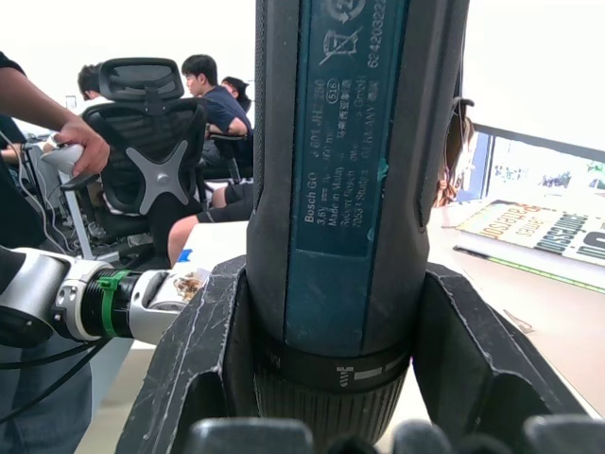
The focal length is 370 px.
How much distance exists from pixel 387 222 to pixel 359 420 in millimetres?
45

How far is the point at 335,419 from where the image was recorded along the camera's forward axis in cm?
7.8

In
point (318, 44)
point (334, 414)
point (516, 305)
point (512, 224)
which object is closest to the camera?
point (318, 44)

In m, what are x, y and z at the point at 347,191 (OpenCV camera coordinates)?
(0.007, -0.006, 0.061)

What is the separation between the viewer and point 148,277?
0.991 feet

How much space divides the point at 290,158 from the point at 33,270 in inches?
13.04

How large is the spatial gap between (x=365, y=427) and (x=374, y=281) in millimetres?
37

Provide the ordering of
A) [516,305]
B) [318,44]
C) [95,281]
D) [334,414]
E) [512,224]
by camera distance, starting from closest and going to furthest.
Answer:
1. [318,44]
2. [334,414]
3. [95,281]
4. [516,305]
5. [512,224]

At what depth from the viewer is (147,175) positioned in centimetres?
145.3

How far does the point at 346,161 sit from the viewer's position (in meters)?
0.06

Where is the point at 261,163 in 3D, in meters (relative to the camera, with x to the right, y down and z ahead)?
(-0.007, -0.011, 0.066)

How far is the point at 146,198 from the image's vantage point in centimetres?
150.1

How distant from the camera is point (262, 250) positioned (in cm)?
7.0

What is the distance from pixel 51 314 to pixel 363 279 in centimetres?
32.5

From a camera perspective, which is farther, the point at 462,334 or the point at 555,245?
the point at 555,245

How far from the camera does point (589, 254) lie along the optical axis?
17.30 inches

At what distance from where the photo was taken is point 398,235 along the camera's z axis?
0.06 m

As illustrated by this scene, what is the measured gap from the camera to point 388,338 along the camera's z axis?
0.239 feet

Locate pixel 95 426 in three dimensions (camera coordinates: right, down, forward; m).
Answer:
(-0.156, 0.150, 0.277)

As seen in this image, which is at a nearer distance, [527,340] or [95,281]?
[527,340]

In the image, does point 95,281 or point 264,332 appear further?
point 95,281
